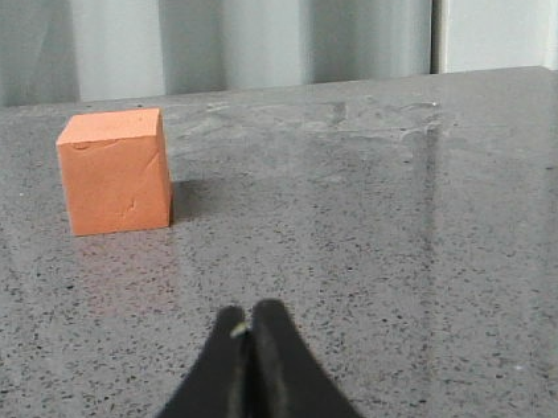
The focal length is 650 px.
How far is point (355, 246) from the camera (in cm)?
36.8
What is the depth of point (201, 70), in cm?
73.8
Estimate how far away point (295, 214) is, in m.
0.413
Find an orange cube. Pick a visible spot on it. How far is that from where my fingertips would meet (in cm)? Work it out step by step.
Where the fingertips would meet: at (265, 353), depth ~ 11.7 cm
Orange cube: at (113, 158), depth ~ 39.1 cm
Forward = object depth - fingertip depth = 39.1 - 11.7 = 27.4 cm
Right of the fingertips ~ -8.4 cm
Down from the fingertips ~ -4.2 cm
Straight-line distance = sqrt(forward**2 + right**2 + down**2) = sqrt(27.4**2 + (-8.4)**2 + (-4.2)**2) = 29.0 cm
